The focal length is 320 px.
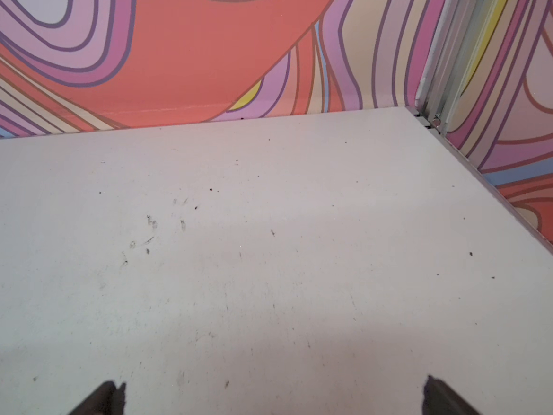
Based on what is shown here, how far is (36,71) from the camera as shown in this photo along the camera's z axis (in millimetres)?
355

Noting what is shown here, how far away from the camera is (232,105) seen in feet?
1.364

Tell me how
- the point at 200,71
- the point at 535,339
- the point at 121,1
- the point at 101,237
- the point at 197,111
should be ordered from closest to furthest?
the point at 535,339 < the point at 101,237 < the point at 121,1 < the point at 200,71 < the point at 197,111

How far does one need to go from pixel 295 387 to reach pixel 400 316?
0.081 m

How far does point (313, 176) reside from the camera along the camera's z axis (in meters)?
0.310

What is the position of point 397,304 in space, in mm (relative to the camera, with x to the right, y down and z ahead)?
(80, 60, 211)

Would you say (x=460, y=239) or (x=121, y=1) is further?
(x=121, y=1)

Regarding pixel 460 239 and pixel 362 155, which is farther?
pixel 362 155

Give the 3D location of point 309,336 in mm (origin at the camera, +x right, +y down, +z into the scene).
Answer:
(20, 74, 194)

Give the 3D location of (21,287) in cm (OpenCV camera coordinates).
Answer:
(-17.8, 5.3, 21.4)

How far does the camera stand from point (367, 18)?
0.383m

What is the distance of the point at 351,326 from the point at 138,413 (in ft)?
0.421

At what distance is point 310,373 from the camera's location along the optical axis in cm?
17.8

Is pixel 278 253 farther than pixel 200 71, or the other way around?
pixel 200 71

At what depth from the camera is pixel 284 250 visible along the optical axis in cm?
24.3

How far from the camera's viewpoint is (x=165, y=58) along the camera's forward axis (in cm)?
37.0

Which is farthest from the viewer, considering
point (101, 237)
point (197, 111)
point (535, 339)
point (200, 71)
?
point (197, 111)

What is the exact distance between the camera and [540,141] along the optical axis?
0.320 m

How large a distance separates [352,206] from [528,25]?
250mm

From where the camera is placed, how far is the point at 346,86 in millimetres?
429

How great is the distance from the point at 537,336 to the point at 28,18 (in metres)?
0.507

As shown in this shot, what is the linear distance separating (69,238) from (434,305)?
27.5 centimetres

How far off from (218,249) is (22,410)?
140 mm
